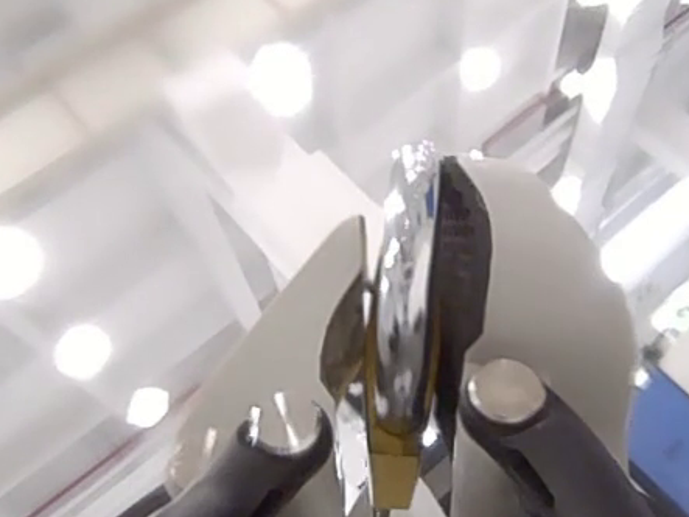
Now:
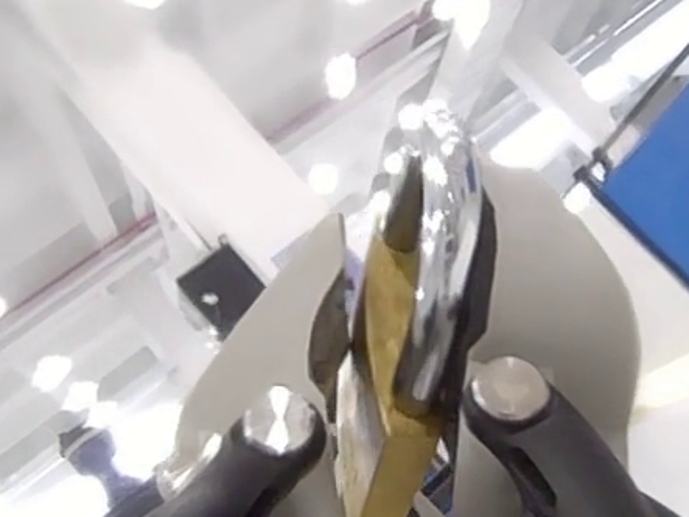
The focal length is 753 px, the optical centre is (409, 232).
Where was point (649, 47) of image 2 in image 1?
out of view
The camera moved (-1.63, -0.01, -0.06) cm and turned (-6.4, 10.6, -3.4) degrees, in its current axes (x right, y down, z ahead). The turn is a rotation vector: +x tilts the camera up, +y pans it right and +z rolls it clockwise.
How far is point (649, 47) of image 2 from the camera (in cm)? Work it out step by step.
Match in image 1: out of view, so can't triangulate
Depth by eye: about 554.1 cm
